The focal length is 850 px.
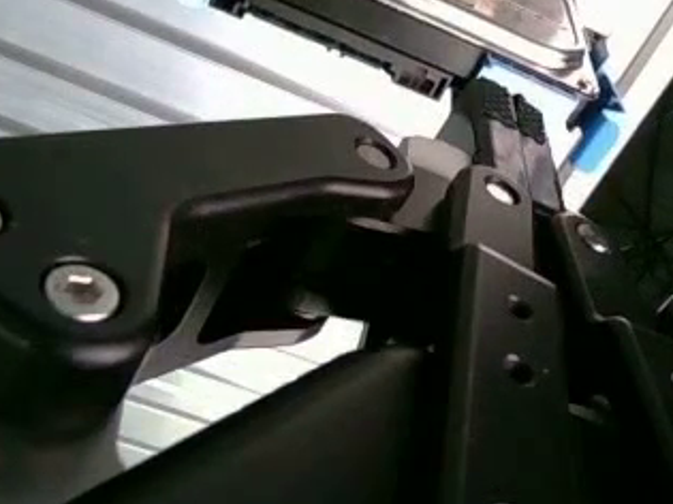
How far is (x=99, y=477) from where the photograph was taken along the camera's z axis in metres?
0.075

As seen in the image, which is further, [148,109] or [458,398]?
[148,109]

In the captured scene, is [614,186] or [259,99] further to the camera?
[614,186]

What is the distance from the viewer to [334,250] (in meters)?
0.111

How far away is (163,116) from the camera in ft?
1.346

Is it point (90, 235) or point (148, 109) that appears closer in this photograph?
point (90, 235)

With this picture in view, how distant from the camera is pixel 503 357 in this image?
0.085m

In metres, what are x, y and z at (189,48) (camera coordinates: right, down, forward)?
(-0.066, -0.092, 0.386)

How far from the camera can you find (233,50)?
0.384m

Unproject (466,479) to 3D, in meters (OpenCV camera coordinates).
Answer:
(0.011, 0.018, 0.069)

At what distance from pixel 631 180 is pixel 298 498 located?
1.386 meters

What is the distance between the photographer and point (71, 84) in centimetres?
40.5

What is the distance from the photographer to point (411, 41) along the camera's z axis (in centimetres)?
20.5

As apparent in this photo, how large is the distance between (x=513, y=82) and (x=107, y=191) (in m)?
0.139

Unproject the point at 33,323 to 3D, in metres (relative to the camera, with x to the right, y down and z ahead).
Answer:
(-0.024, 0.006, 0.071)

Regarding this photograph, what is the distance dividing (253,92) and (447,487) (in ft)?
1.129

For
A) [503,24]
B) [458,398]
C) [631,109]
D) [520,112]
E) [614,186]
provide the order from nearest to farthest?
[458,398] < [520,112] < [503,24] < [631,109] < [614,186]

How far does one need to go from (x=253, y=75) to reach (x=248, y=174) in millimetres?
301

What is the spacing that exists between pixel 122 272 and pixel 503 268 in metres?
0.044

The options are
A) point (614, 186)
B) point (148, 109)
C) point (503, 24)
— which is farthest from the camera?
point (614, 186)

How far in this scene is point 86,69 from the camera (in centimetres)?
39.9

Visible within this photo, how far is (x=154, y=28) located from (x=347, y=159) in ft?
0.969

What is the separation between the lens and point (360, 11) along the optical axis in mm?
202
